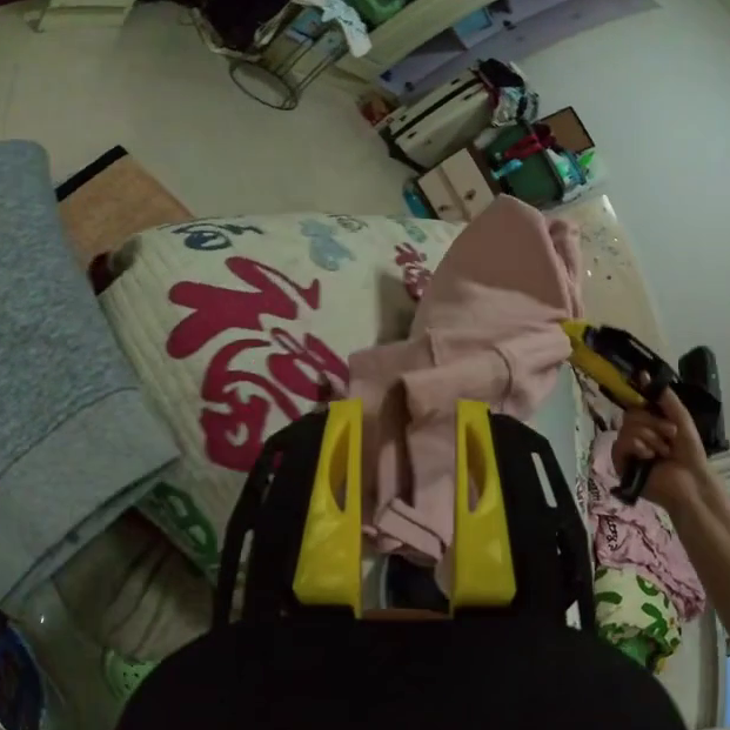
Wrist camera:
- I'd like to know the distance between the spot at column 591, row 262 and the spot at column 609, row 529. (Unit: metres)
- Just about 2.08 meters.
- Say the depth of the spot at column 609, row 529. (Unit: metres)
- The spot at column 609, row 529 sits about 1.10 meters away.
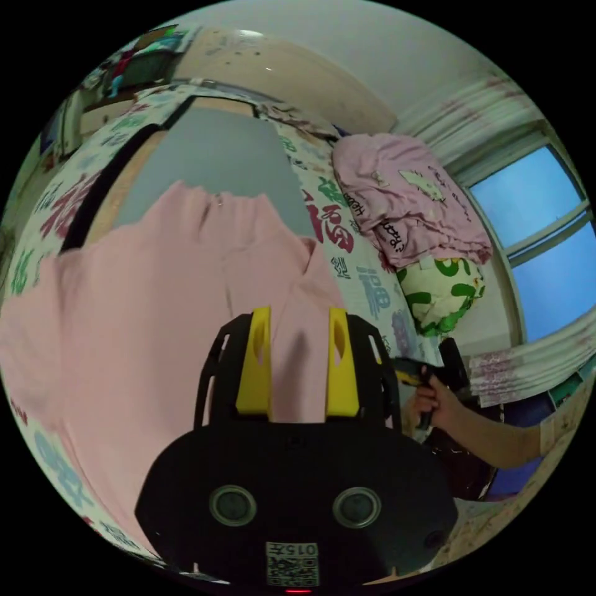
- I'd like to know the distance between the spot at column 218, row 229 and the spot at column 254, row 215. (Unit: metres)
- Just about 0.10 meters.
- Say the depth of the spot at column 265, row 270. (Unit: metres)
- The spot at column 265, row 270 sits about 0.39 meters away.
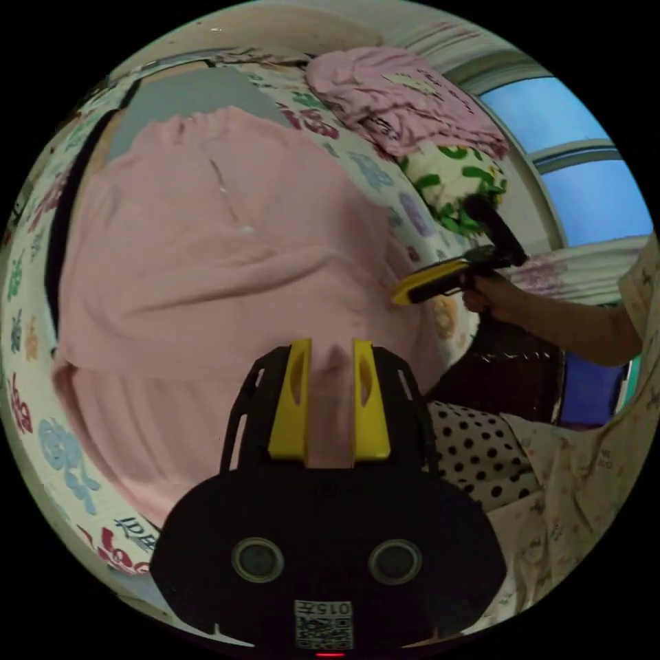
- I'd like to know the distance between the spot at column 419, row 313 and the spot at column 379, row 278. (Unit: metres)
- Just about 0.17 meters.
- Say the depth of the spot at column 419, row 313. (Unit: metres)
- The spot at column 419, row 313 sits about 0.50 meters away.
